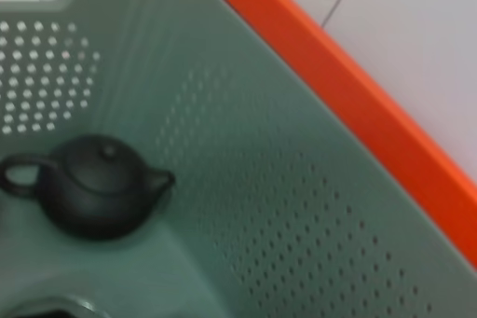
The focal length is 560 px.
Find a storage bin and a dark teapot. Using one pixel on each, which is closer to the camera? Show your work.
Storage bin: pixel (312, 237), depth ≈ 32.4 cm
Dark teapot: pixel (95, 187), depth ≈ 36.2 cm
Depths: 32.4 < 36.2
Closer: storage bin
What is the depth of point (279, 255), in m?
0.347
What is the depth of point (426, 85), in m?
0.327
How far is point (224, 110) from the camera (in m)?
0.349
